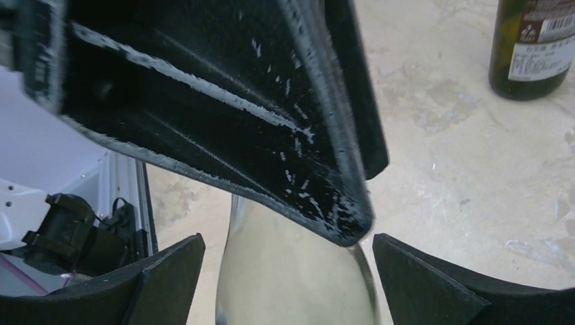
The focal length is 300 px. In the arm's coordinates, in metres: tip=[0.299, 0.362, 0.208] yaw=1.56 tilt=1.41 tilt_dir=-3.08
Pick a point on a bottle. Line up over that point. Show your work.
Bottle: at (533, 37)
Spot straight below the gripper: (288, 238)
Error right in the image ≈ 0.213 m
Error up in the image ≈ 0.201 m
Image right, in the arm's axes = (cos(yaw), sin(yaw)) = (cos(1.56), sin(1.56)) = (0.011, 1.000)
Image up, in the arm's axes = (-sin(yaw), cos(yaw)) = (-1.000, 0.011)
Move = error right × image right + error up × image up = 0.213 × (0.011, 1.000) + 0.201 × (-1.000, 0.011) = (-0.199, 0.215) m
Target = tip + move = (0.299, 0.362) + (-0.199, 0.215) = (0.100, 0.577) m
Length of the move = √((-0.199)² + 0.215²) = 0.293 m
Lined up before the move (within 0.02 m)? 0.293 ≥ 0.02, so no
